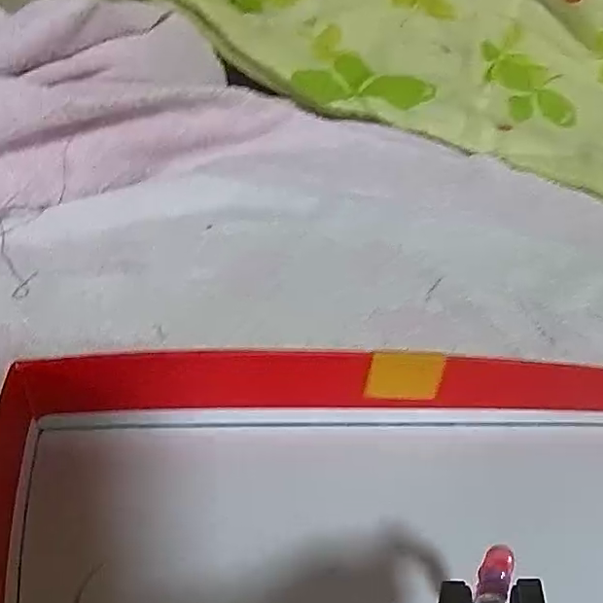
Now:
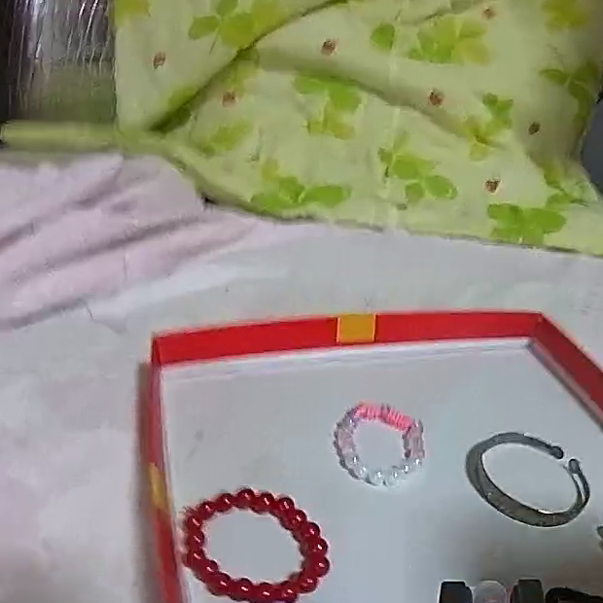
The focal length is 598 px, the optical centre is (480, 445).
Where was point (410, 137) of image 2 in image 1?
[528, 35]
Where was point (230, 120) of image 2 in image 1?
out of view
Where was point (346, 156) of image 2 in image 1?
[438, 41]
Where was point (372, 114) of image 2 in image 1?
out of view
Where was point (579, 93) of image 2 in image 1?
out of view
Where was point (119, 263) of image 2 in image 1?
[57, 161]
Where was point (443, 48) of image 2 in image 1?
out of view
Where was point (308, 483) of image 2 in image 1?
out of view
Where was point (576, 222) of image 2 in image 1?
out of view
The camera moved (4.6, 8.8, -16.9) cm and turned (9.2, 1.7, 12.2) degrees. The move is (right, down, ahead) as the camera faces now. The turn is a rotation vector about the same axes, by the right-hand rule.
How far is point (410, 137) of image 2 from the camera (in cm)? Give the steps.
Same point in image 1: (528, 35)
Lens distortion: too large to triangulate
Estimated depth: about 69.2 cm
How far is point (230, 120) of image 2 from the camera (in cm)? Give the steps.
Same point in image 1: out of view, so can't triangulate
Estimated depth: about 63.7 cm
